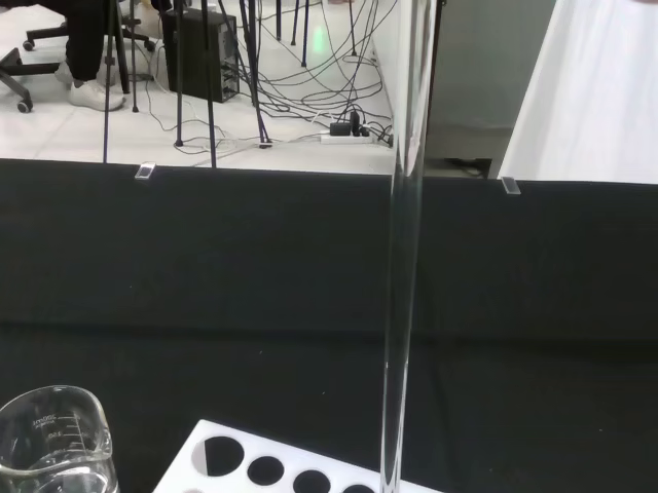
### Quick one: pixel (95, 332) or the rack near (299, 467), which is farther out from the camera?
My answer is pixel (95, 332).

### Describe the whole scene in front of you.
A black-covered work surface holds a clear glass beaker at the lower left and a white rack with round holes near the bottom, with a long transparent tube running vertically through the view. Beyond the black cloth is a pale floor with tangled black cables, thin dark stand legs, a black box and part of a seated person. A white curtain or cloth hangs at the upper right.

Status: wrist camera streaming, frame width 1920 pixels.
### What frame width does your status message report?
The status message reports a frame width of 1920 pixels.

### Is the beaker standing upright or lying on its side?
Standing upright.

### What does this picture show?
It shows a clear glass beaker, a white rack with round holes and a tall transparent tube in front of a black cloth, with cables and stand legs on the floor beyond.

